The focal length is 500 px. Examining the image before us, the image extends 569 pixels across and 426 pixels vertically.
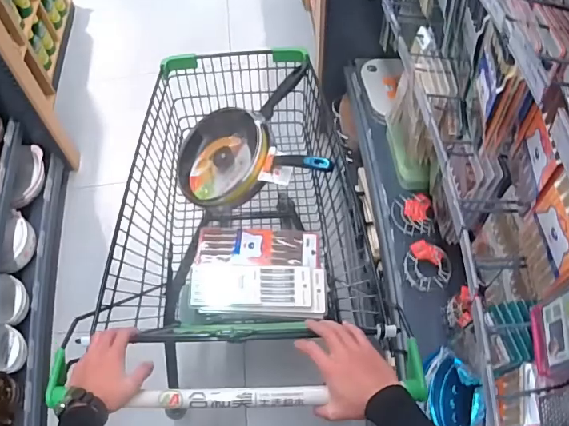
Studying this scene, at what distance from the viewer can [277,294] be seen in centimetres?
114.2

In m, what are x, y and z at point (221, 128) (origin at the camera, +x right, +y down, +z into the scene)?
(-0.159, -0.222, 1.266)

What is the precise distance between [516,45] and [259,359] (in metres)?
1.356

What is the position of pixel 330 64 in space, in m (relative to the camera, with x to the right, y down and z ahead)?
(0.173, -0.532, 1.708)

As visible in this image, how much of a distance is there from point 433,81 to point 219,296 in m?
0.706

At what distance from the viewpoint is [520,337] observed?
2.536 ft

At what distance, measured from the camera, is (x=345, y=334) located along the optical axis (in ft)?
2.142

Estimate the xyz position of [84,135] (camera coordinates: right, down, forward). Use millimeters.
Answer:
(-905, -387, 2146)

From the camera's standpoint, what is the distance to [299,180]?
1.364 m

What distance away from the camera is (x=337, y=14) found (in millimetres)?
1505

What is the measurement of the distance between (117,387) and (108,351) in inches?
2.48

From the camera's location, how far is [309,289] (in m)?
1.162

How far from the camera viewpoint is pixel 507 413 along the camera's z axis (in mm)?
786

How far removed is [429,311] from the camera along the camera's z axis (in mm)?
1249

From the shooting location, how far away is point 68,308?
1706mm
